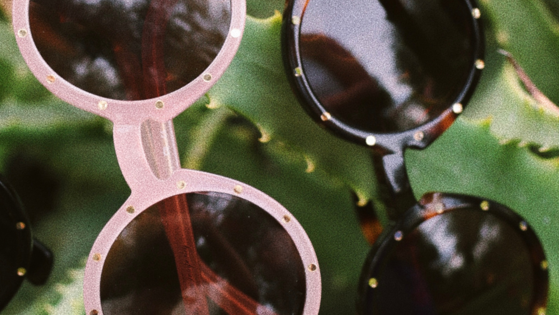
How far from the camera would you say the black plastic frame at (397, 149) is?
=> Roughly 9.7 in
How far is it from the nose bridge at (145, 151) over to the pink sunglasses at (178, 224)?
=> Roughly 0.9 in
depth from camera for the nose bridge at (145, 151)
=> Roughly 9.9 in
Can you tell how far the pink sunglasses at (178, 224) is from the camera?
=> Roughly 9.6 in
